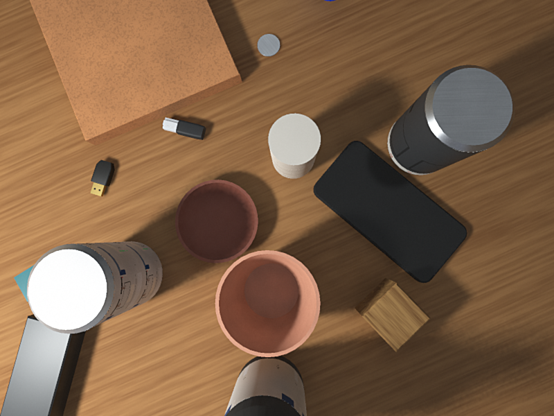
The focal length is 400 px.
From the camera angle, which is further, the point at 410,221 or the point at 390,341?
the point at 410,221

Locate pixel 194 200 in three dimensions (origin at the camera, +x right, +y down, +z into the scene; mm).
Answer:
(-84, -8, 407)

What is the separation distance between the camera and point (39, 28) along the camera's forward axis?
1.428 ft

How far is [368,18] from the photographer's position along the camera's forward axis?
1.395 feet

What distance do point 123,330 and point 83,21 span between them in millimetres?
320

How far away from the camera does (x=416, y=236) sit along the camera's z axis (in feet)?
1.31

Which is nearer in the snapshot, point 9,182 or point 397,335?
point 397,335

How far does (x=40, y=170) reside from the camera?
424 millimetres

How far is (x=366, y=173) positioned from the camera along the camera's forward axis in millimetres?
406

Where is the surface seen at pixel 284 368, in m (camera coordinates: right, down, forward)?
(0.007, 0.149, 0.370)

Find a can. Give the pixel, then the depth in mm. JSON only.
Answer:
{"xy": [91, 283], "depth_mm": 292}

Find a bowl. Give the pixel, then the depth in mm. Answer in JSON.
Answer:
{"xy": [216, 221], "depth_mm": 411}

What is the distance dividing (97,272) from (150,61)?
0.743 feet

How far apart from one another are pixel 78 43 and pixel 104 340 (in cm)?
30.5

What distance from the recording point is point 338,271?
40.8 cm

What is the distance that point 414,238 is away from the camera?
1.312ft

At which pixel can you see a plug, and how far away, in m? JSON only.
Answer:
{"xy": [102, 177], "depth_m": 0.412}

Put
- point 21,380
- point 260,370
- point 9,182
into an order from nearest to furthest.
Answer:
point 260,370, point 21,380, point 9,182

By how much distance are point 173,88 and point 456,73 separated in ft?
0.86

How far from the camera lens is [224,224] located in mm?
411
